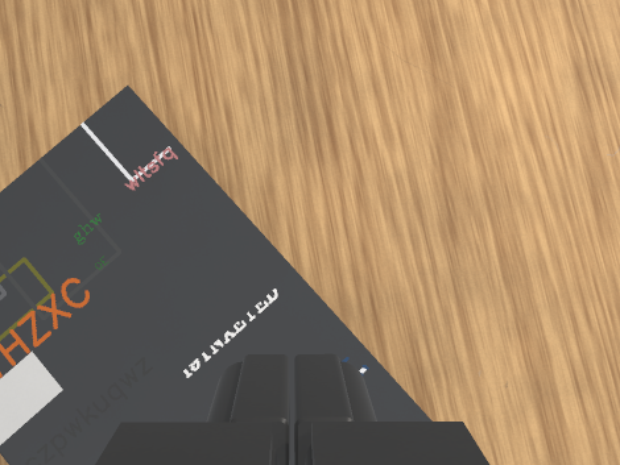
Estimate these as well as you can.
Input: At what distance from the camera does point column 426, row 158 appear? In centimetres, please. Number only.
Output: 28.9
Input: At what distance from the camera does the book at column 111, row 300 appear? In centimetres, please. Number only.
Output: 24.9
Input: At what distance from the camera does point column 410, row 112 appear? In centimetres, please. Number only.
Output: 29.2
